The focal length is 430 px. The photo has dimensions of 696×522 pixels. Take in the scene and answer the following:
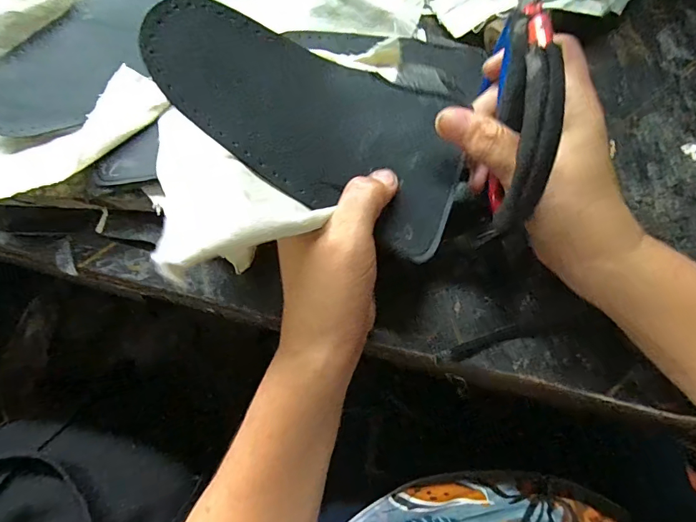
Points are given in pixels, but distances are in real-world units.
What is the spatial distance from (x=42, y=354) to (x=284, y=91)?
1104 millimetres

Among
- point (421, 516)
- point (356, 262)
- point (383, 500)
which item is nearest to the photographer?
point (356, 262)

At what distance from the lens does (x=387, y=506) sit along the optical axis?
348 mm

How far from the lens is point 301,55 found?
0.22 metres

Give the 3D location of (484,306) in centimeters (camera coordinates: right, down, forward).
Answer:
(8.5, 2.8, 26.4)

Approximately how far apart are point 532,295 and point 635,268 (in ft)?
0.21

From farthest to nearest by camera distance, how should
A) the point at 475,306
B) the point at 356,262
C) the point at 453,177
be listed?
the point at 475,306 > the point at 453,177 > the point at 356,262

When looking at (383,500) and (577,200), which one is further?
(383,500)

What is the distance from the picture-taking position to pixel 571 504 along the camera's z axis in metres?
0.30

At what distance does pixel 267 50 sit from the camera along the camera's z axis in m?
0.21

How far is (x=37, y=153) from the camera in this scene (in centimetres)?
28.6

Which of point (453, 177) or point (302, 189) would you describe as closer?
point (302, 189)

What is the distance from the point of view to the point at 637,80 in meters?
0.31

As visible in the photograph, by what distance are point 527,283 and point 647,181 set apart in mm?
117

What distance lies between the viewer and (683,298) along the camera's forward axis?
0.675 ft

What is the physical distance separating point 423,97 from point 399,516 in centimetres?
29.9

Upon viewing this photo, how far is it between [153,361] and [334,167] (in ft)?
3.23

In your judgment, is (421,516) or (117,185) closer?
(117,185)

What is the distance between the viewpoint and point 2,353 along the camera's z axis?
41.93 inches

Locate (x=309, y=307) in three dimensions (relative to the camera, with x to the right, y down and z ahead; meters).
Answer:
(-0.019, 0.023, 0.214)

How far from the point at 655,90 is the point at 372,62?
8.88 inches

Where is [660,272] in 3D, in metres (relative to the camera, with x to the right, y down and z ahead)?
(0.156, 0.006, 0.208)

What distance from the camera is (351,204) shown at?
203 mm
